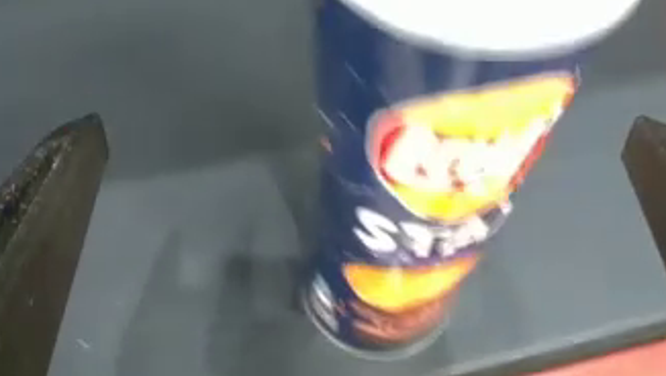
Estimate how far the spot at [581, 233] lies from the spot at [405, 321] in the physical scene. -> about 5.1in
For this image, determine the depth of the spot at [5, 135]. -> about 13.1in
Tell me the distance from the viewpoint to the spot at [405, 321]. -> about 10.1in
